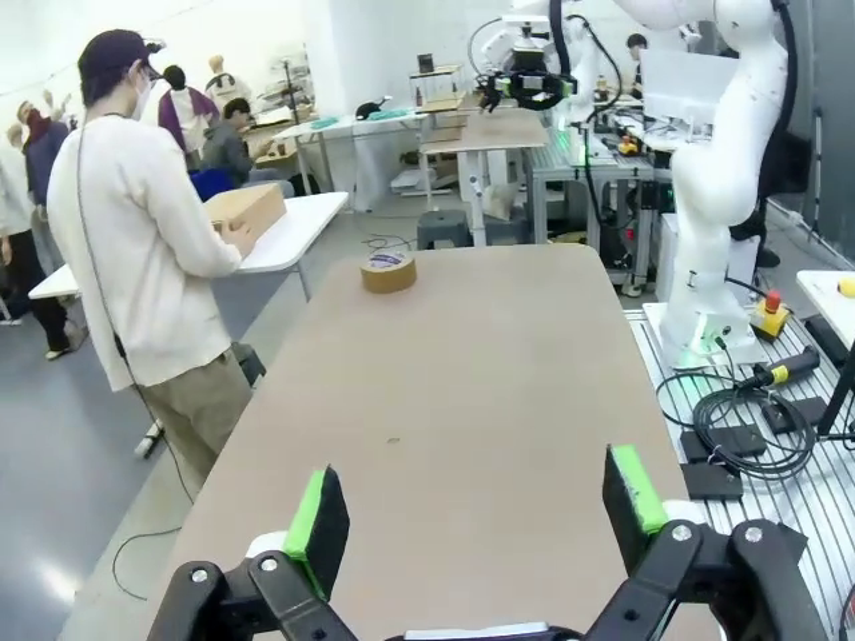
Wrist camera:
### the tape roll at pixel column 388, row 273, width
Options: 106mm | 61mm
106mm

